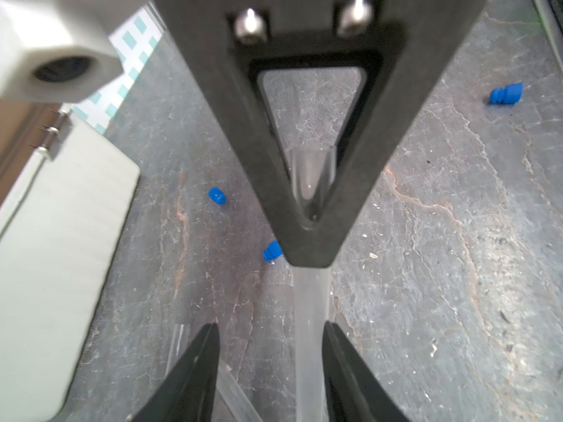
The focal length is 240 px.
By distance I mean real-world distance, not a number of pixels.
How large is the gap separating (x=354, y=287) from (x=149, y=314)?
228 mm

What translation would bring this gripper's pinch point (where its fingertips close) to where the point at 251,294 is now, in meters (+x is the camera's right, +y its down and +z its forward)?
(-0.026, 0.032, 0.146)

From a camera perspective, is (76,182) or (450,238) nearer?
(450,238)

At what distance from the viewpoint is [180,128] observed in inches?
16.06

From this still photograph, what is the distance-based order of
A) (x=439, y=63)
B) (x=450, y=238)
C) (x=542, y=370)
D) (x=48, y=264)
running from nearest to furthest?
(x=439, y=63), (x=542, y=370), (x=450, y=238), (x=48, y=264)

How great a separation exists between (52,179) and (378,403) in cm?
34.2

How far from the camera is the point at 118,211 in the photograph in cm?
32.8

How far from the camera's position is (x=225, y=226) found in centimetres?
28.7

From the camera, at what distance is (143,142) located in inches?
16.75

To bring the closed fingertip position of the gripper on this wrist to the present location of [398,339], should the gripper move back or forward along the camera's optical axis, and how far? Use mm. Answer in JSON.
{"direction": "forward", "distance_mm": 96}

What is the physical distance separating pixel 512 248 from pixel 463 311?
0.202ft

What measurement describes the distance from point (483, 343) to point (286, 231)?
0.627ft

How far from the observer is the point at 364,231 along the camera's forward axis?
9.27 inches

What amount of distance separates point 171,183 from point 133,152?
14.3 centimetres

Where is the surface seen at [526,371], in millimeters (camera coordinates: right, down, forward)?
(160, 98, 166)

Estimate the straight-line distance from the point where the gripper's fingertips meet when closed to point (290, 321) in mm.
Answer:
133

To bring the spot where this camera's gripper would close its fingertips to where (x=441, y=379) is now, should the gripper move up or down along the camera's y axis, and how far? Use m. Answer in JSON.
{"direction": "down", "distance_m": 0.063}

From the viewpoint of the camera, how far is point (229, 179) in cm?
31.8

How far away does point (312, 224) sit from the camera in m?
0.077

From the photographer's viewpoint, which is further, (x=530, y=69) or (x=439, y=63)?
(x=530, y=69)

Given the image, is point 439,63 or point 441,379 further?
point 441,379

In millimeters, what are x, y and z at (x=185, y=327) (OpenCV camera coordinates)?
(-102, 116, 247)

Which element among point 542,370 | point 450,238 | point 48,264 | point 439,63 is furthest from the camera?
point 48,264

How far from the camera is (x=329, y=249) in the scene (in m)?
0.079

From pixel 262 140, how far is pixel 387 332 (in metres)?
0.194

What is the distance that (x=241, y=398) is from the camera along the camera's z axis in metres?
0.206

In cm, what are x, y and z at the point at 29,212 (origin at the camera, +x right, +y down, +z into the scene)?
(-25.4, 0.2, 22.4)
